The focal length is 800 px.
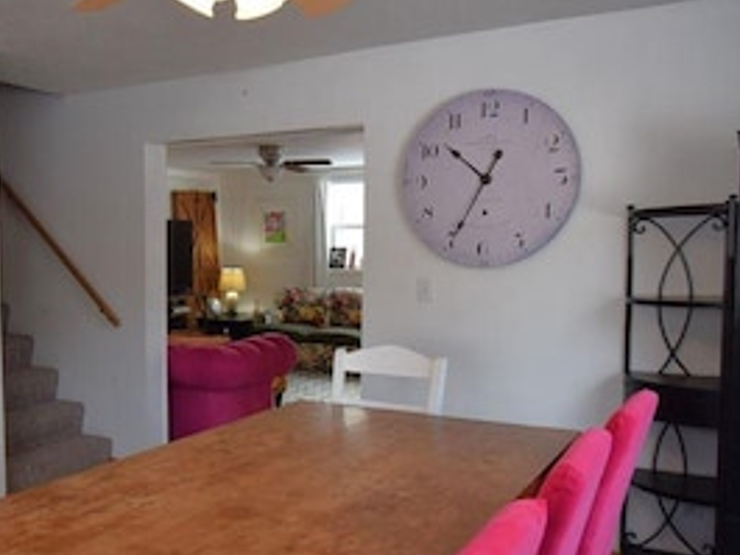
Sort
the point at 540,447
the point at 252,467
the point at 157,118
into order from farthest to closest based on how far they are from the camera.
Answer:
the point at 157,118 → the point at 540,447 → the point at 252,467

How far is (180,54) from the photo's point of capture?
377 cm

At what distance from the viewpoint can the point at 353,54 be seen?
3880mm

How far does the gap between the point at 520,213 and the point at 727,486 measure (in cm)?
131

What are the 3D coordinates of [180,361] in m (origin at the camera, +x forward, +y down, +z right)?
(4.72, 0.51, -1.17)

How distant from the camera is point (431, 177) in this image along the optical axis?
373 cm

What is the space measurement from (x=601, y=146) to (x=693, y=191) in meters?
0.38

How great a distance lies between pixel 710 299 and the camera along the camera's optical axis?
327 centimetres

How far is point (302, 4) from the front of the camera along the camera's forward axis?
6.95 feet

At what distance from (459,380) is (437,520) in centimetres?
203

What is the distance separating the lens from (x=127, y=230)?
4.50m

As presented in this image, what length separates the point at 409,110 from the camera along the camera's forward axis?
12.4 ft

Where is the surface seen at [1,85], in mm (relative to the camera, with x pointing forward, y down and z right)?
(4671, -1182, -2271)

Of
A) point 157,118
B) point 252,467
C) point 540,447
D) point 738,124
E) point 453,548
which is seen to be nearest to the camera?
point 453,548

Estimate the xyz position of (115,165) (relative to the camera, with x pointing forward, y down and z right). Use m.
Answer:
(4.53, -0.65, -1.50)

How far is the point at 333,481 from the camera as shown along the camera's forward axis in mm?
1923

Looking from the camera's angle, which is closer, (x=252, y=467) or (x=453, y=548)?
(x=453, y=548)

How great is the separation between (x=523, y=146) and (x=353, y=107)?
0.84 meters

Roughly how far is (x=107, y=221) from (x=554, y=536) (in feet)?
12.2

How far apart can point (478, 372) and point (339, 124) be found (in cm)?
137

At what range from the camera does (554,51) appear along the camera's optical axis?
11.6ft

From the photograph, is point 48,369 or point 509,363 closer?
point 509,363

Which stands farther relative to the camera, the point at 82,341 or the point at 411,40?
the point at 82,341
